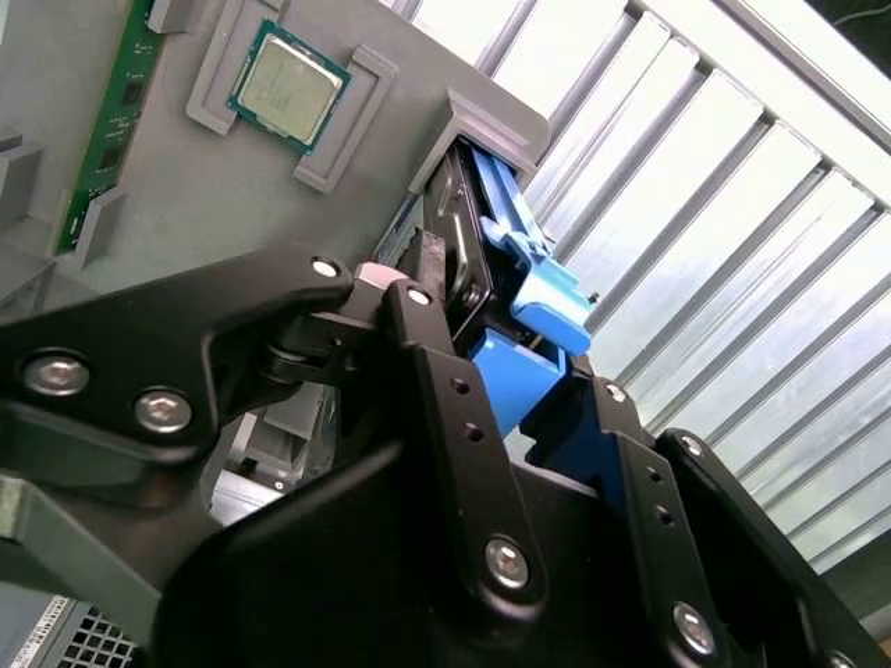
(1) How wide is the processor chip @ x=288, y=89 from the gripper's point of view?
Solution: 3.6 cm
(2) Quick one: depth of the processor chip @ x=288, y=89?
Solution: 21.4 cm
